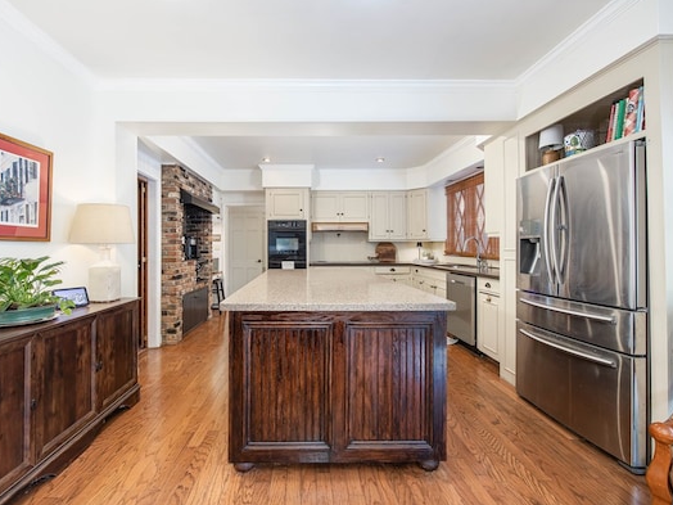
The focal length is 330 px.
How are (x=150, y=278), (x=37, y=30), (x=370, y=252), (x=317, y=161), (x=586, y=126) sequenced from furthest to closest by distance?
(x=370, y=252)
(x=317, y=161)
(x=150, y=278)
(x=586, y=126)
(x=37, y=30)

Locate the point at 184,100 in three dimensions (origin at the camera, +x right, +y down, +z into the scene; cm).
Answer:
(-123, -122, 257)

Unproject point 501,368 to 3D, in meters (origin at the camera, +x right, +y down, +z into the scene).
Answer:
(1.47, 1.04, 3.18)

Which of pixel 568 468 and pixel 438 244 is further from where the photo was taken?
pixel 438 244

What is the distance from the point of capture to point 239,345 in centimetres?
168

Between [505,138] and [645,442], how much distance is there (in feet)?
7.62

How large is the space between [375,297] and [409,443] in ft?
2.51

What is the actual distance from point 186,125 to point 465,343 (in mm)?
3766

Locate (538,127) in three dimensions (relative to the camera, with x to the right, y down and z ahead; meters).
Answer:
(1.51, -0.94, 2.64)

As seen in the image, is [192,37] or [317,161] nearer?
[192,37]

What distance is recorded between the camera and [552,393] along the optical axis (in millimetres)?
2358

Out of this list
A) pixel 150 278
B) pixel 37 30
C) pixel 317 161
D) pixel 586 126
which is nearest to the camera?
pixel 37 30

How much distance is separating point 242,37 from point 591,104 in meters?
2.26

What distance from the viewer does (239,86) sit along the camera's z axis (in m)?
2.60

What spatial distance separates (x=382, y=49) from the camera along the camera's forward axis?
89.6 inches

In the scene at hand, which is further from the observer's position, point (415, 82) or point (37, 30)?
point (415, 82)

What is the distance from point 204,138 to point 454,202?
380cm

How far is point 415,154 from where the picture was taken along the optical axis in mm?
4950

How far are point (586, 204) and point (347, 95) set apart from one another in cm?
180

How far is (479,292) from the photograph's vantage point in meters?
3.69

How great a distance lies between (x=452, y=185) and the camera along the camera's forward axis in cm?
543

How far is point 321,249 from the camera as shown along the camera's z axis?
6.16m

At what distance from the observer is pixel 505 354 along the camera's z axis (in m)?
3.12
